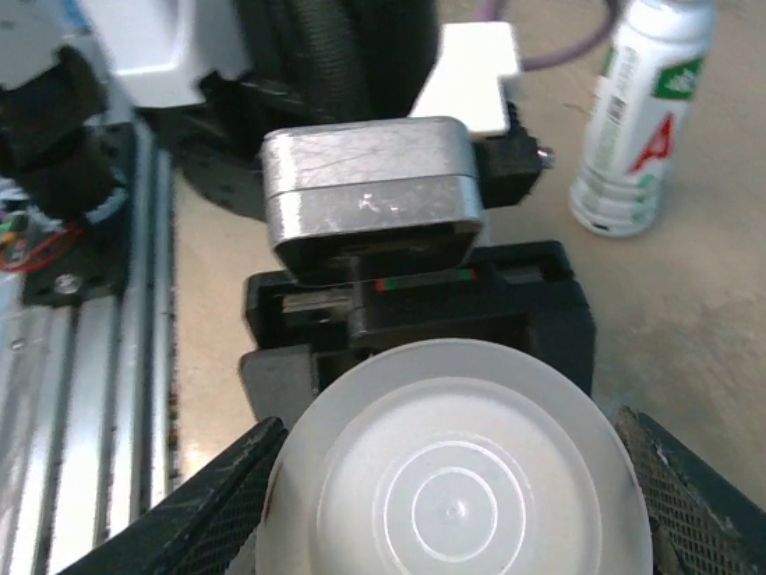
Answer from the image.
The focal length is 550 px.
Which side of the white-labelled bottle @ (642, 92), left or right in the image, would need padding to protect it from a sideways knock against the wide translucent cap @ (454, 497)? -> left
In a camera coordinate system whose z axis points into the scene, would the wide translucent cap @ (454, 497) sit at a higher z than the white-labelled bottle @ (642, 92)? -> no
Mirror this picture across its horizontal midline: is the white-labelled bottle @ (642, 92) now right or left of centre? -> right
